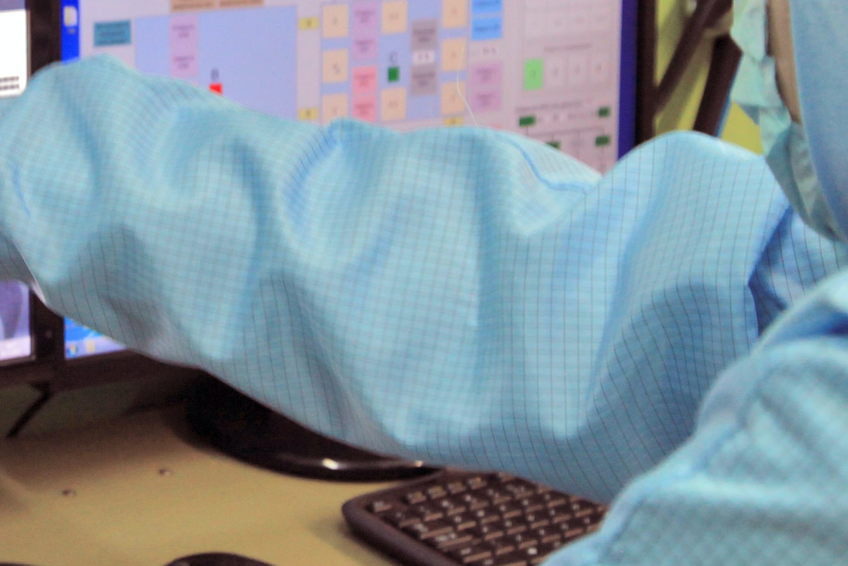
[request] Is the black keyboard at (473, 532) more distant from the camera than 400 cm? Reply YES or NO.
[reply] NO
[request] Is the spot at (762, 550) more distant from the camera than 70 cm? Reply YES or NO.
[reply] YES
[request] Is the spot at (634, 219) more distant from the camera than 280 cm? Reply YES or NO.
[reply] NO
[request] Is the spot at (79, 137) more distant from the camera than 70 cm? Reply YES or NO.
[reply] YES
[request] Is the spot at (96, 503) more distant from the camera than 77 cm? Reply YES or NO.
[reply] YES
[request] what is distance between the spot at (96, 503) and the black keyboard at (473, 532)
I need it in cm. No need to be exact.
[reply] 24
